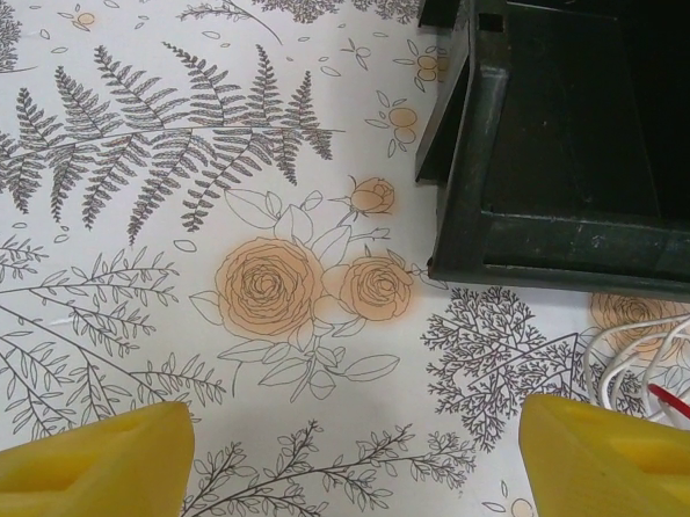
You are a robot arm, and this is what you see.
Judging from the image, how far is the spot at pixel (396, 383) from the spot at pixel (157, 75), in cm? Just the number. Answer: 16.9
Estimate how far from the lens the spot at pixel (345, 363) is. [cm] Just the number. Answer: 16.2
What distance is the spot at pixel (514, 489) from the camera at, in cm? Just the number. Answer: 15.2
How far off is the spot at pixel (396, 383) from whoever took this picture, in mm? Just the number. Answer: 161
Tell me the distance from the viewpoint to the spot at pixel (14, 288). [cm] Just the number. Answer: 16.1
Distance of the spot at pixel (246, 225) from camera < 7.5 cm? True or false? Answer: False.
